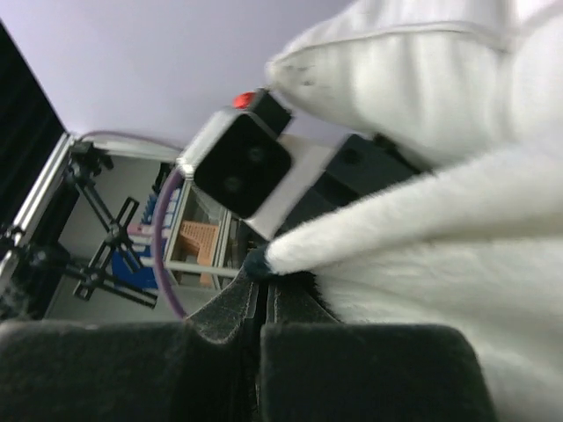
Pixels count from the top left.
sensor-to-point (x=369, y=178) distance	13.7 centimeters
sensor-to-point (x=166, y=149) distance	84.6 centimeters
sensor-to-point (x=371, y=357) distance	3.1 centimeters
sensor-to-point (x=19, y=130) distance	222.9 centimeters
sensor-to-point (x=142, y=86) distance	70.3 centimeters
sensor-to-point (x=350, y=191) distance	14.1 centimeters
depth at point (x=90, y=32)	61.0 centimeters
